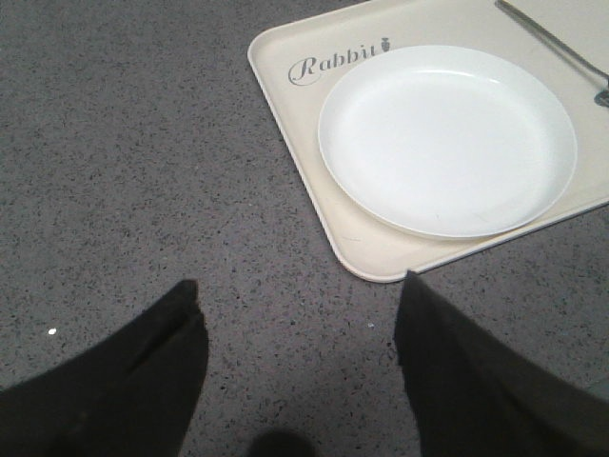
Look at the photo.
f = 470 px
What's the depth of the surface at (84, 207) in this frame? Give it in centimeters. 35.0 cm.
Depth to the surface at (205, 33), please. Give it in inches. 17.8 in.
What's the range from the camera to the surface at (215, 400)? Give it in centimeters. 27.1 cm.
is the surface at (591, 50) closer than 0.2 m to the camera Nope.
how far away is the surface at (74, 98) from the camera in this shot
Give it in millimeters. 413 mm.
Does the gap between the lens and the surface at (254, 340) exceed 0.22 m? Yep.
